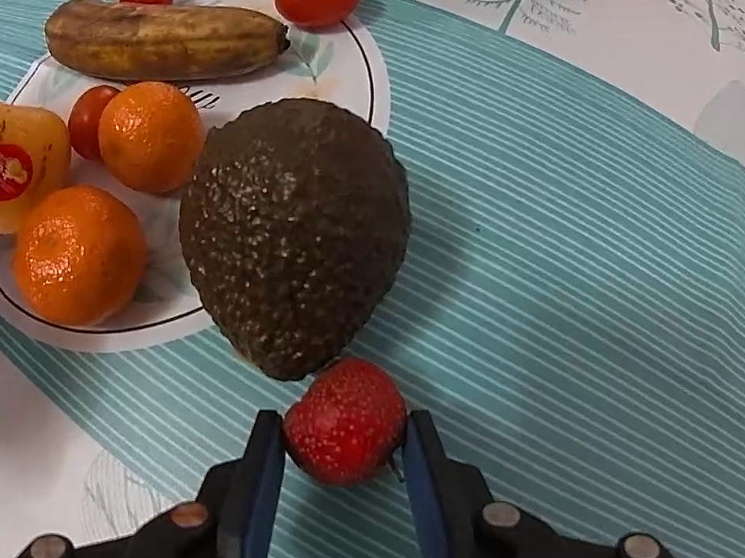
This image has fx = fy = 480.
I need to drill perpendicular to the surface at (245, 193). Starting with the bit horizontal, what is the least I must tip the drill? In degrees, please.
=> 70 degrees
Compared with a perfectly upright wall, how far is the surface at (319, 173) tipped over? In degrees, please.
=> 75 degrees
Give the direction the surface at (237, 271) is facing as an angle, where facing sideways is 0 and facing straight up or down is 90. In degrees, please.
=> 50 degrees
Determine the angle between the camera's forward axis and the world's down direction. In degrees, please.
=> 20 degrees
